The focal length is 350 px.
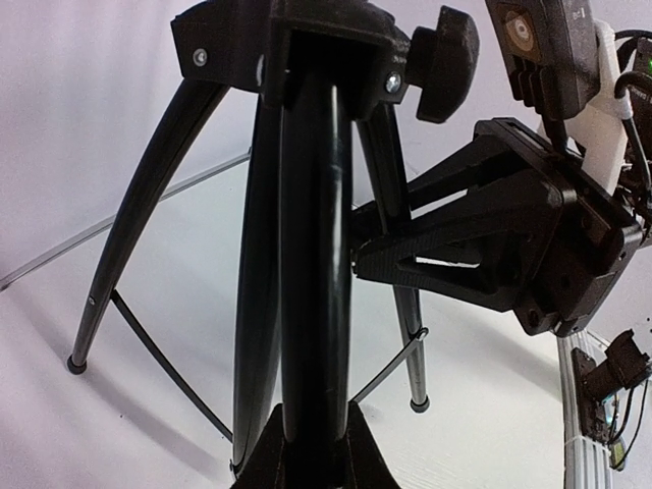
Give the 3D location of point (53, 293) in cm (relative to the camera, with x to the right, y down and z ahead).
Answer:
(-28.5, 6.0, 30.0)

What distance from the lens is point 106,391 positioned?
0.834 feet

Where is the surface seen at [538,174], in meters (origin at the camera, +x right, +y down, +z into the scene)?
(0.087, -0.025, 0.116)

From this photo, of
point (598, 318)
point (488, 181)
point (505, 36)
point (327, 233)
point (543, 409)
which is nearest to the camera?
point (327, 233)

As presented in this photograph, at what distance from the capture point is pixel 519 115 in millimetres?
499

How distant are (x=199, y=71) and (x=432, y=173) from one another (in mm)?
109

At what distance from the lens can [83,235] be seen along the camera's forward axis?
37.9 cm

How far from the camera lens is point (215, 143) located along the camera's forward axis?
57.2 cm

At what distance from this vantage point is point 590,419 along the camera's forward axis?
393mm

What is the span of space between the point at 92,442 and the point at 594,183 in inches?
14.70

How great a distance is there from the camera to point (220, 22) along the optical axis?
6.3 cm

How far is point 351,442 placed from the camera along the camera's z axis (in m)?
0.067

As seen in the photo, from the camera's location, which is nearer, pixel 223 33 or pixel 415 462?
pixel 223 33

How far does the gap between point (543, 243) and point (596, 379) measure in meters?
0.559

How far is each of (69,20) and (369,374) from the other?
0.485 metres

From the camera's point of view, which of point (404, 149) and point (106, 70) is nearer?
point (106, 70)

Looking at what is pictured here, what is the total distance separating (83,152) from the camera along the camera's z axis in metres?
0.327

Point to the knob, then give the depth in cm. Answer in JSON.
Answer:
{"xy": [443, 61], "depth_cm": 6.3}
